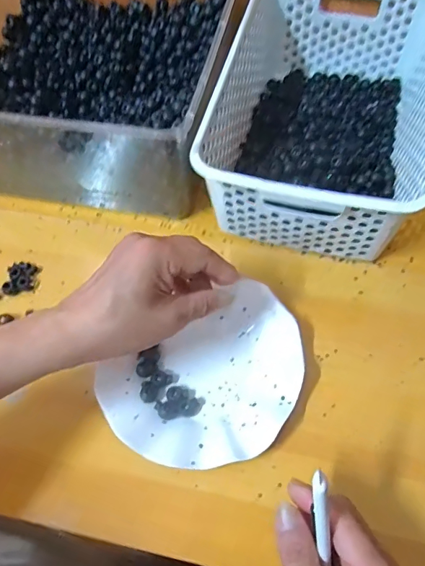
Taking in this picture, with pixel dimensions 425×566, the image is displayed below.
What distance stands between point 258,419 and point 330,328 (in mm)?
118

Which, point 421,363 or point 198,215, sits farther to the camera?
point 198,215

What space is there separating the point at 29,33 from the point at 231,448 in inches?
21.09

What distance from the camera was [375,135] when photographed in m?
0.51

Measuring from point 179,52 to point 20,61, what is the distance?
0.615 ft

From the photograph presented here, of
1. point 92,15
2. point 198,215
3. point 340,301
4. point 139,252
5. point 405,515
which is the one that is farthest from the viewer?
point 92,15

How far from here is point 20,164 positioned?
1.506ft

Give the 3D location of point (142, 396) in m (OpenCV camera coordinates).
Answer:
(-0.063, 0.102, 0.386)

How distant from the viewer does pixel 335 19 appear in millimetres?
525

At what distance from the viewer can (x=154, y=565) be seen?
44.1 cm

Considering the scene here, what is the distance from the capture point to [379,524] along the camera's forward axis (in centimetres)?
33.7

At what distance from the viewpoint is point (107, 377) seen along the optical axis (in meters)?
0.39

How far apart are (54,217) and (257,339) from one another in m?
0.28

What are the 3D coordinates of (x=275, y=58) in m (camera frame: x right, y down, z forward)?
(0.081, -0.288, 0.568)

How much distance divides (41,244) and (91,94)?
203 millimetres

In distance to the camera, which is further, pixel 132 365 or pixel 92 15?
pixel 92 15

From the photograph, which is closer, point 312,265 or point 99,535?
point 99,535

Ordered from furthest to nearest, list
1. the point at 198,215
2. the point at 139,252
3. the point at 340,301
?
the point at 198,215
the point at 340,301
the point at 139,252

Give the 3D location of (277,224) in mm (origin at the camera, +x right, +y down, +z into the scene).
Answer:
(63, -56, 417)

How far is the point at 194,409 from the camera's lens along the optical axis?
15.01 inches

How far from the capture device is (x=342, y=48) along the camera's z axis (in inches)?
21.51

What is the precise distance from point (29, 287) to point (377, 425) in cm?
37.3

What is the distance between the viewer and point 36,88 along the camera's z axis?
53.4cm
